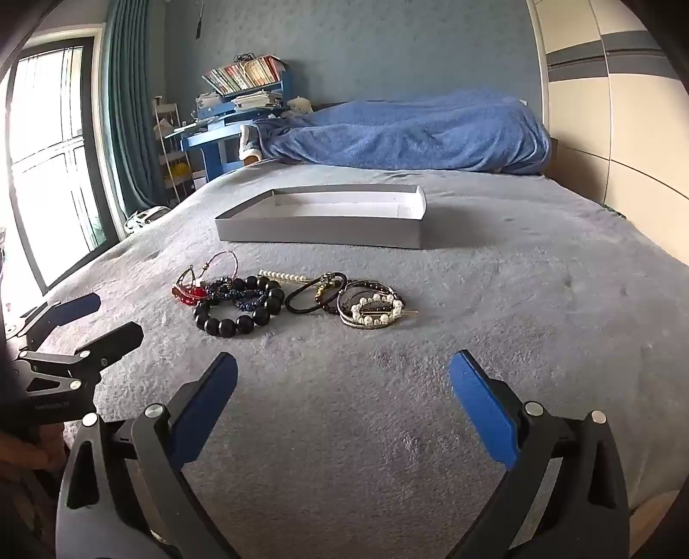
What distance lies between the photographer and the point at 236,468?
0.101 metres

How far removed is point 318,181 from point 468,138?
65.5 centimetres

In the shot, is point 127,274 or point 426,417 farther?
point 127,274

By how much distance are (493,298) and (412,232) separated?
0.125m

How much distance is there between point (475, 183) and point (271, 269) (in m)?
0.633

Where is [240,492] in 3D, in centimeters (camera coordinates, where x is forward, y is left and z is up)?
(9.0, 4.8, -10.0)

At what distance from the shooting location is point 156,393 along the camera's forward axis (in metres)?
0.138

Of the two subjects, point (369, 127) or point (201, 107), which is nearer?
point (369, 127)

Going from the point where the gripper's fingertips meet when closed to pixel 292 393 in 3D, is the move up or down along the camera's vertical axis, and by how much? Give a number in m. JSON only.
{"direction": "down", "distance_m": 0.029}

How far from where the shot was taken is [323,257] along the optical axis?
303 millimetres

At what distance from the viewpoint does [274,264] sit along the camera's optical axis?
29.5 centimetres

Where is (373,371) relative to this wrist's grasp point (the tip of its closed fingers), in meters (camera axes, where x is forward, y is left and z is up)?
(0.028, -0.019, -0.019)

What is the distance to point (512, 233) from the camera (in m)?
0.334

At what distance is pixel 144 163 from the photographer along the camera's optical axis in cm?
152.7

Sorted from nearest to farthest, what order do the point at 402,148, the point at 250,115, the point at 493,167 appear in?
the point at 493,167
the point at 402,148
the point at 250,115

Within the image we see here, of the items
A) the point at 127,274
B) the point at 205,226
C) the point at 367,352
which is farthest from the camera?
the point at 205,226

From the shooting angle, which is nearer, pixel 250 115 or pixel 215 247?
pixel 215 247

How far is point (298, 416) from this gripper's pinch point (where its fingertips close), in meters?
0.045

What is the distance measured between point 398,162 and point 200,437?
3.547 feet

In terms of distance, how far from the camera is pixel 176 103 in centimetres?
161.5

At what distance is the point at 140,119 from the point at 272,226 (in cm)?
218.3

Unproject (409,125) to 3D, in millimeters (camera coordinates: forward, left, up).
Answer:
(973, -295, 675)

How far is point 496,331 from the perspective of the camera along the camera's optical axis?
17.3cm

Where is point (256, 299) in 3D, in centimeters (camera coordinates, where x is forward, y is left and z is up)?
(24.0, 8.0, -1.6)

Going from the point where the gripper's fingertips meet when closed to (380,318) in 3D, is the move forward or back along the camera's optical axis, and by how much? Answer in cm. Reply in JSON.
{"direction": "forward", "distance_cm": 6.0}

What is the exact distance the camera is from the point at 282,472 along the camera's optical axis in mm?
102

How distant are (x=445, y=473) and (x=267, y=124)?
1407 millimetres
